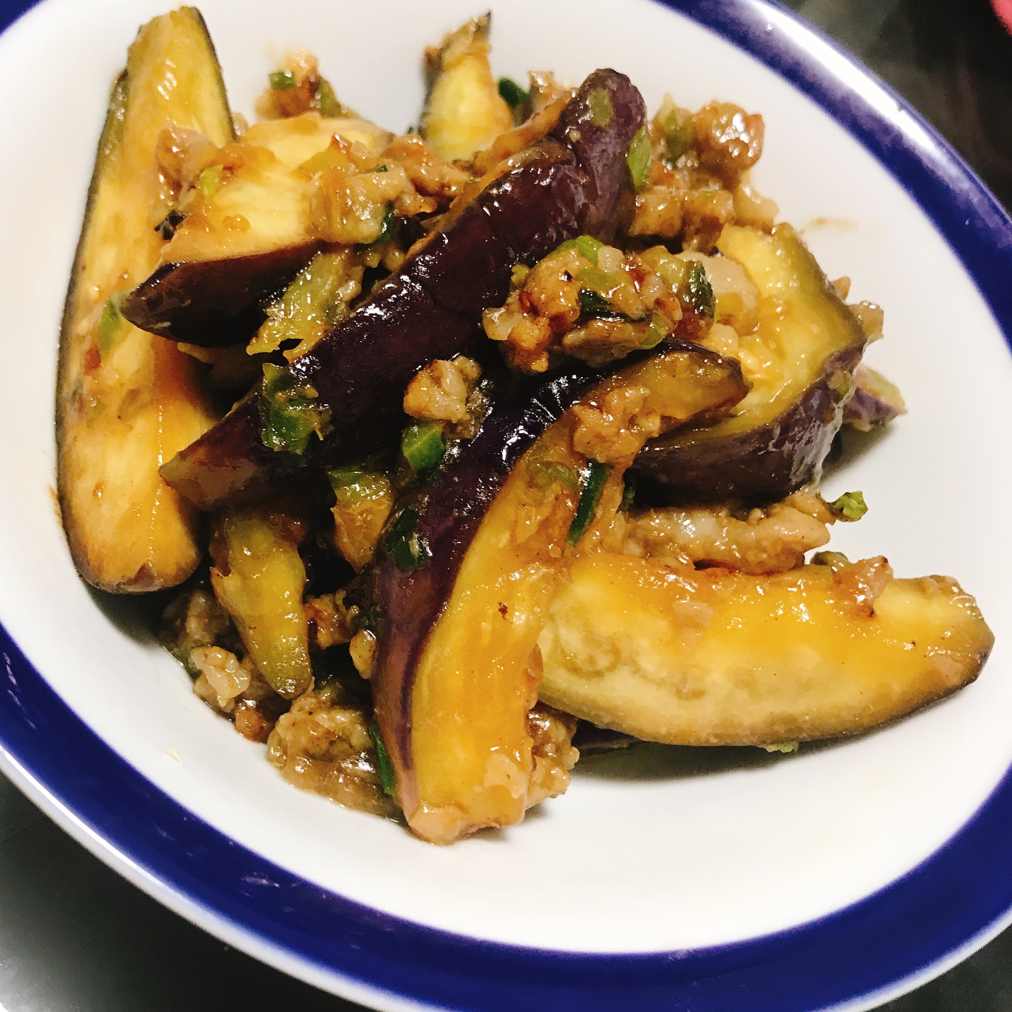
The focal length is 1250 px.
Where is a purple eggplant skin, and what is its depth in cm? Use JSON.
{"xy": [434, 298], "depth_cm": 17.4}
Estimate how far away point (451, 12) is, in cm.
23.9
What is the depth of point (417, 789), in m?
0.17
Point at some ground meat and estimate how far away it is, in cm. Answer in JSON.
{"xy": [730, 533], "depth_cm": 19.8}
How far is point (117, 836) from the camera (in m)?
0.15
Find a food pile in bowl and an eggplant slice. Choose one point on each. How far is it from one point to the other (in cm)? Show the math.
Food pile in bowl: pixel (475, 433), depth ~ 17.8 cm
Eggplant slice: pixel (118, 356), depth ~ 18.7 cm
Offset in the image plane ~ 5.4 cm
Depth offset = 18.7 - 17.8 = 0.9 cm
Total distance = sqrt(offset in the image plane**2 + depth offset**2) = sqrt(5.4**2 + 0.9**2) = 5.5 cm
